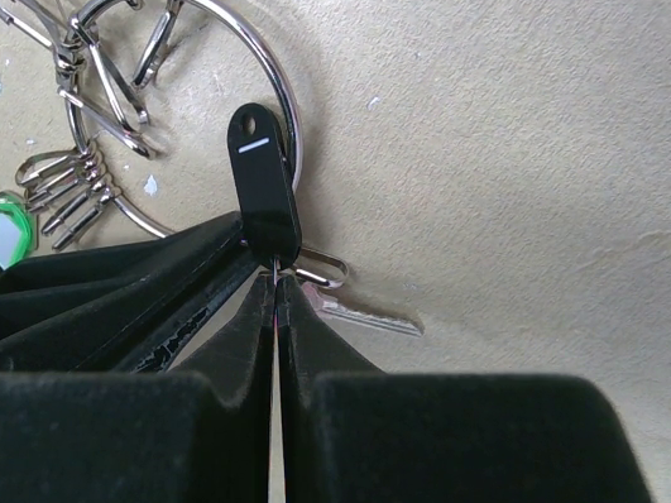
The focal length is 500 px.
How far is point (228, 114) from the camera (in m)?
0.150
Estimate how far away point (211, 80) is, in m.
0.148
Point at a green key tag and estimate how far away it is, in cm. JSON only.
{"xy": [6, 239], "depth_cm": 20.8}
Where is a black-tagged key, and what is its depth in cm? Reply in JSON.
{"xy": [262, 175], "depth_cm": 14.3}
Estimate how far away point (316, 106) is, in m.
0.139
